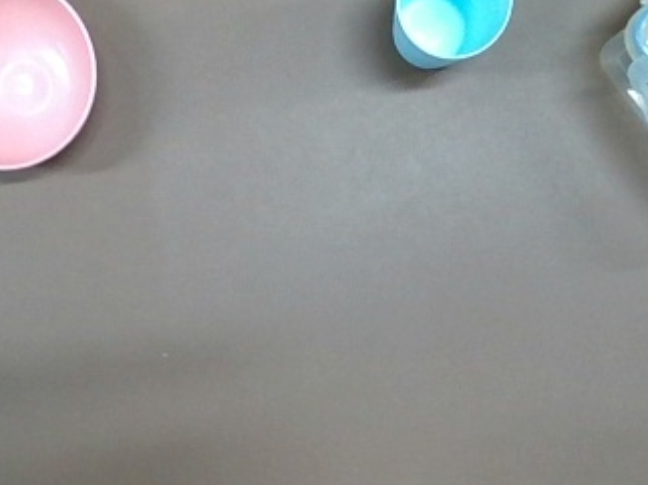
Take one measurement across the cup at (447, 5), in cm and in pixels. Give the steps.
True size ≈ 8.6 cm
Opposite edges: (395, 5), (512, 5)
Size in the image = 512 - 395 = 117 px
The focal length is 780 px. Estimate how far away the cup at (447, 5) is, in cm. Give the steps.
Depth = focal length * true size / size in the image = 780 * 8.6 / 117 = 57.3 cm
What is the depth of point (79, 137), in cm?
59.6
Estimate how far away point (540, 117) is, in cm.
59.3
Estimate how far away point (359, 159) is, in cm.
59.7
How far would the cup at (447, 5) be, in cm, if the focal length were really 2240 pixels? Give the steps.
Depth = focal length * true size / size in the image = 2240 * 8.6 / 117 = 164.6 cm
